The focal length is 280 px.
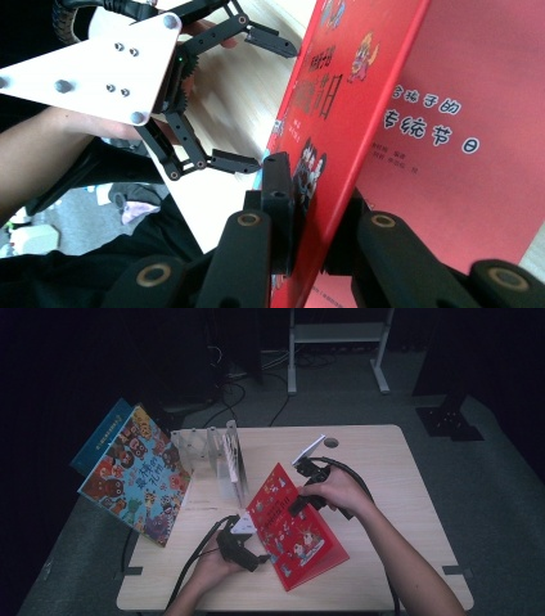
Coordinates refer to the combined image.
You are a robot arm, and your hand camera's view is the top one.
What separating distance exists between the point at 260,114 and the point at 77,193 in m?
1.95

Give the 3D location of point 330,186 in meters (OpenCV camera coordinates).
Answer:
(0.015, 0.008, 0.072)

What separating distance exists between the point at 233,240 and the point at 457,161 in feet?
0.52

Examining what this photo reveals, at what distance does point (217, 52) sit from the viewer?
0.27m

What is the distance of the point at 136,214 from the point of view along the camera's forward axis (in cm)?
134.4

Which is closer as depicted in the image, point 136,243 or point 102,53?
point 102,53

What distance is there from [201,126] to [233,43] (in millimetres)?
92

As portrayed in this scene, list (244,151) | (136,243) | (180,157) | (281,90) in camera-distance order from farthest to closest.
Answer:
(136,243), (180,157), (244,151), (281,90)

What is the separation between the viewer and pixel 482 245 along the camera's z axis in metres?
0.16

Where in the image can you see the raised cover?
(334,160)

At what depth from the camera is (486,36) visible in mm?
161

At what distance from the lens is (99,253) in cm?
42.6

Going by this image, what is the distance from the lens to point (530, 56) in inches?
5.89

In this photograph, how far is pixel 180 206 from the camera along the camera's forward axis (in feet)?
0.99

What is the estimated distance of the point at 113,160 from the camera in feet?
1.55

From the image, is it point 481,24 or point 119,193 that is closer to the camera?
point 481,24

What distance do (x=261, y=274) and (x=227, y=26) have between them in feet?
0.62

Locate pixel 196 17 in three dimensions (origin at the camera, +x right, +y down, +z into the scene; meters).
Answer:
(-0.053, -0.096, 0.195)
